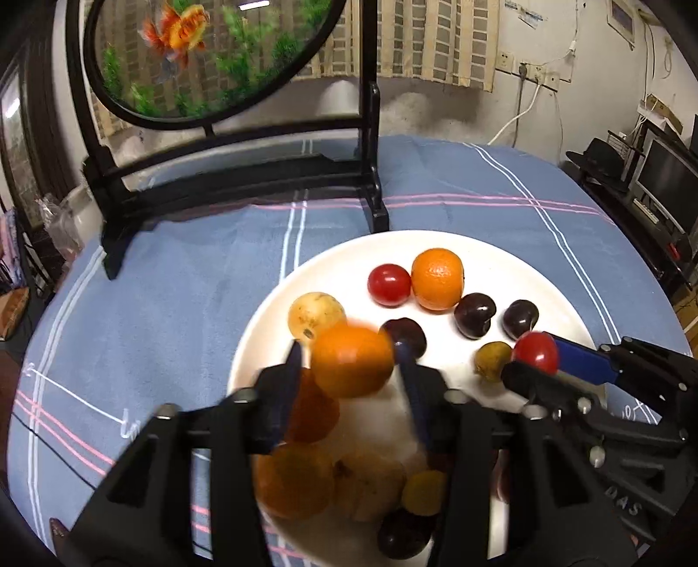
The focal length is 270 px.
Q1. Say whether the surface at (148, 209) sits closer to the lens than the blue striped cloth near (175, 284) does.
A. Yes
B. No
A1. B. No

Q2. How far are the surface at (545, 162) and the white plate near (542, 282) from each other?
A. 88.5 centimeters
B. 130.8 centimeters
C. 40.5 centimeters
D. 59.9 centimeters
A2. C. 40.5 centimeters

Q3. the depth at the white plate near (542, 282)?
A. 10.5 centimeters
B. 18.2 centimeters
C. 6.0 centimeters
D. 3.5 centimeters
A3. B. 18.2 centimeters

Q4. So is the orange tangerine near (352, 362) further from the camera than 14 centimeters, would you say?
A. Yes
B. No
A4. B. No

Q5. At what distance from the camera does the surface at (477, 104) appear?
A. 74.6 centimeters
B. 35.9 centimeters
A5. A. 74.6 centimeters

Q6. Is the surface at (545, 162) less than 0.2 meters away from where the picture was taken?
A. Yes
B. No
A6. B. No

